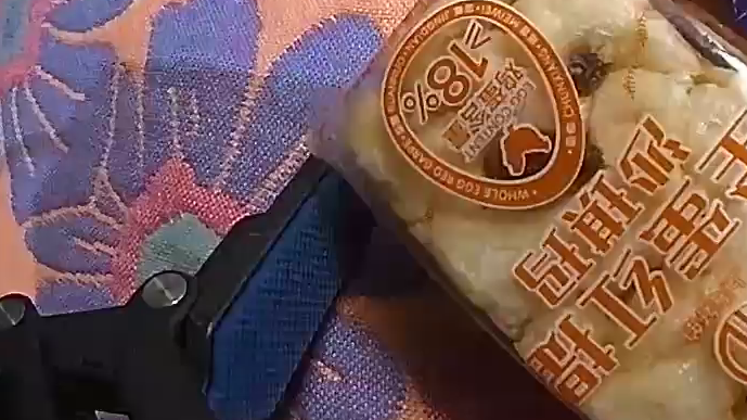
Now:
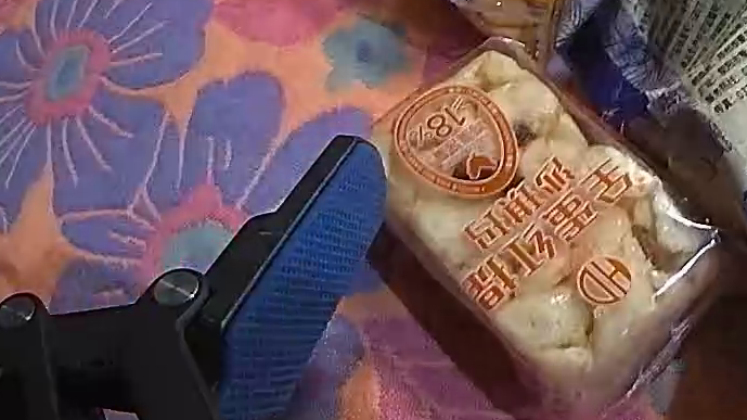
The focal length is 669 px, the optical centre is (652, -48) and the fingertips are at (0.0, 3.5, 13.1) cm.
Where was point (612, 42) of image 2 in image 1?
out of view
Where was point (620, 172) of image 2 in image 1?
out of view
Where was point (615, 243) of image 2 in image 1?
out of view
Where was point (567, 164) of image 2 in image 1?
[671, 128]
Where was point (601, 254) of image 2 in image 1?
out of view
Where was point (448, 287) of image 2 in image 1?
[509, 352]
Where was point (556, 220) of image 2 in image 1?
[666, 241]
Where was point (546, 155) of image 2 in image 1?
[634, 110]
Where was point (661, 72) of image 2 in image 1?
out of view
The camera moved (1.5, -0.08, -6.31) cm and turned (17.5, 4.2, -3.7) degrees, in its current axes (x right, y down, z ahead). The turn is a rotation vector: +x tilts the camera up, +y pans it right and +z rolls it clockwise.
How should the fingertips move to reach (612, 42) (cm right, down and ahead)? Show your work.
Same point in image 1: out of view, so can't triangulate
Depth ≈ 15.4 cm
Right of the camera = (x - centre x) * depth / focal length = (612 - 652) * 15.4 / 669 = -0.9 cm
Down from the camera = (y - centre y) * depth / focal length = (42 - (-48)) * 15.4 / 669 = 2.1 cm
Offset = (right, down, depth) - fingertips = (-0.9, 2.1, 15.4) - (0.0, 3.5, 13.1) = (-0.9, -1.4, 2.3) cm
Between the fingers? no
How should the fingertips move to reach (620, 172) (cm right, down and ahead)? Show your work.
Same point in image 1: out of view, so can't triangulate
Depth ≈ 12.9 cm
Right of the camera ≈ -0.6 cm
Down from the camera ≈ 4.4 cm
Offset = (right, down, depth) - fingertips = (-0.6, 4.4, 12.9) - (0.0, 3.5, 13.1) = (-0.6, 0.9, -0.2) cm
Between the fingers? yes
